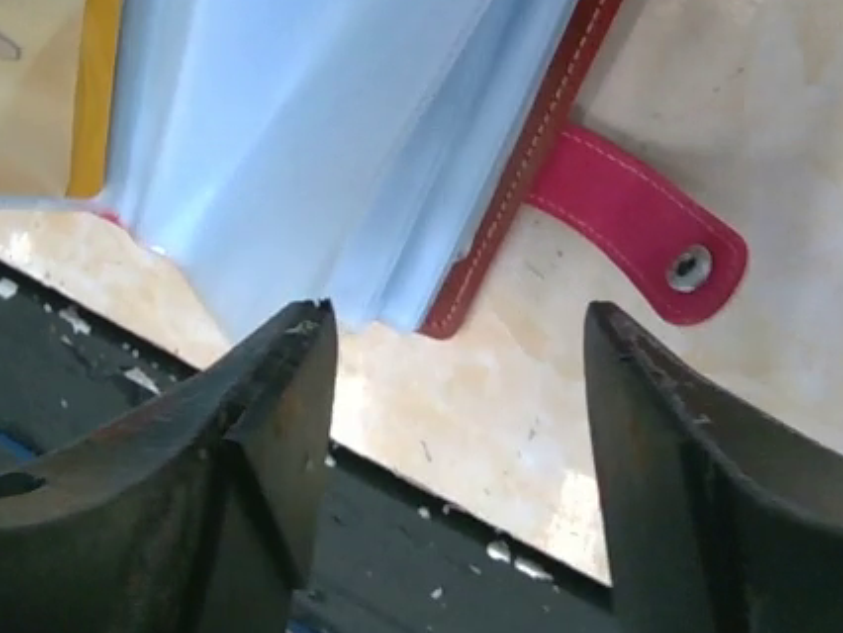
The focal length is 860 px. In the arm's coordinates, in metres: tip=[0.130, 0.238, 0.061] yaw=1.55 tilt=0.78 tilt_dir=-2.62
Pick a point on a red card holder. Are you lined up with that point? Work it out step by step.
Red card holder: pixel (606, 192)
Where the gripper would land if lowered straight down: (557, 245)
Gap right in the image ~ 0.014 m
Gap up in the image ~ 0.015 m
Image right, in the arm's axes = (cos(yaw), sin(yaw)) = (cos(1.55), sin(1.55)) = (0.021, 1.000)
Image up, in the arm's axes = (-sin(yaw), cos(yaw)) = (-1.000, 0.021)
Move = gap right * image right + gap up * image up = 0.014 * (0.021, 1.000) + 0.015 * (-1.000, 0.021) = (-0.015, 0.014) m
Target = tip + move = (0.130, 0.238) + (-0.015, 0.014) = (0.115, 0.252) m
Length of the move = sqrt((-0.015)**2 + 0.014**2) = 0.021 m
Lined up (within 0.02 m)? 0.021 >= 0.02, so no
